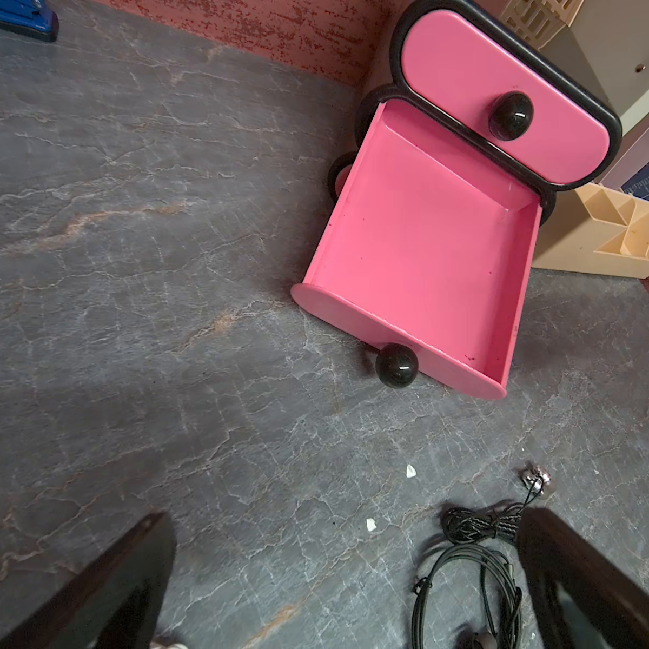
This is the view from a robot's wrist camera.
Q: For a straight-on approach to the round black knob located at (511,111), what lateral and vertical repositioning does the gripper need first in inches?
A: Right 4.6 inches, then up 3.8 inches.
Q: How far away from the viewer does the round black knob located at (511,111) sit in inches?
A: 10.1 inches.
